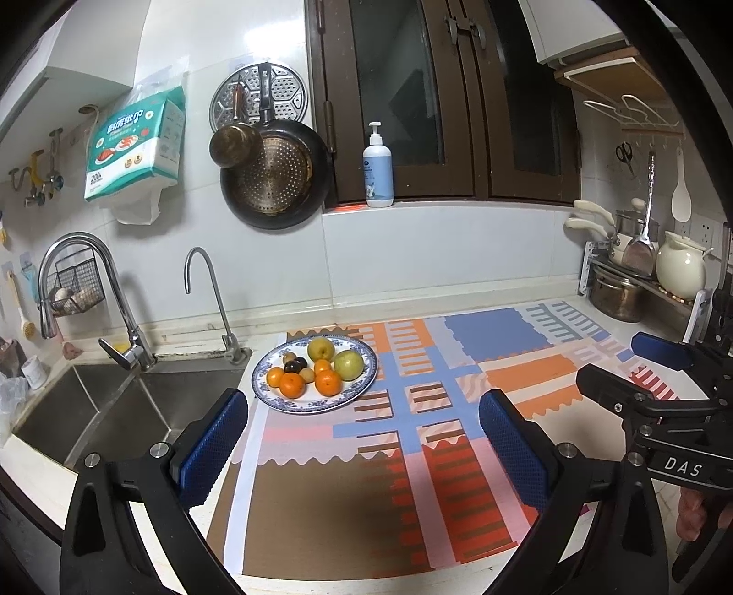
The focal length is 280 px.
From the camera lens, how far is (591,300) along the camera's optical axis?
61.8 centimetres

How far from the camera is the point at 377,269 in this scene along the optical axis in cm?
60.7

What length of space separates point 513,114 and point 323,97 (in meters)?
0.483

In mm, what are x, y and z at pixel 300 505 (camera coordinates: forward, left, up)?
(252, 69, -216)

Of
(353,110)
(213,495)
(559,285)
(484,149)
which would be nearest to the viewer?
(213,495)

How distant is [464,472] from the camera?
274 millimetres

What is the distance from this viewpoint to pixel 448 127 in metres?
0.541

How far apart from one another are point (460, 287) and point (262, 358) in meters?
0.465

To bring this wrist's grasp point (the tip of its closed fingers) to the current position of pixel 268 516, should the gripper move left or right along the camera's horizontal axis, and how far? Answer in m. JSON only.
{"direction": "left", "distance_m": 0.104}

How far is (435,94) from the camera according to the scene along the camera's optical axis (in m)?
0.509

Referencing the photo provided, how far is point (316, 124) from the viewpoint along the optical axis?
51.4cm

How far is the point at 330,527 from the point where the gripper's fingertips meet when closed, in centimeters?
21.6

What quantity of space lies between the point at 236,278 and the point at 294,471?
0.442 meters

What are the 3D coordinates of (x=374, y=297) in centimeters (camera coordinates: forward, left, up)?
(63.4, -2.6, 3.0)

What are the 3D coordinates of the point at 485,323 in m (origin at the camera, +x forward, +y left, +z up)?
(0.576, -0.268, -0.027)

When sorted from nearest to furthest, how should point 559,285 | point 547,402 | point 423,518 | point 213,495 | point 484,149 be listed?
point 423,518 → point 213,495 → point 547,402 → point 484,149 → point 559,285

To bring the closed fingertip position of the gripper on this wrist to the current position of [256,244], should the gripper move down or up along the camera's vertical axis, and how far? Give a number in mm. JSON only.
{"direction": "up", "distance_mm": 176}

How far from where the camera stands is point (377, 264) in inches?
23.67

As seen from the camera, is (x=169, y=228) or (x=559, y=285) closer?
(x=169, y=228)

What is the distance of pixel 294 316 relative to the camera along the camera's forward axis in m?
0.620

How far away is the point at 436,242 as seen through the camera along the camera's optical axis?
591 mm

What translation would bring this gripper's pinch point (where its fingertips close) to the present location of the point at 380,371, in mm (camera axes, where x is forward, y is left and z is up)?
(338, -29, -68)

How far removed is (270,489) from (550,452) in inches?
12.41

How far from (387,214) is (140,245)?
595 millimetres

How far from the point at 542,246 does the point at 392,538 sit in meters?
0.712

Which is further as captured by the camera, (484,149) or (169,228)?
(484,149)

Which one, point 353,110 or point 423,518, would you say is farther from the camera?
point 353,110
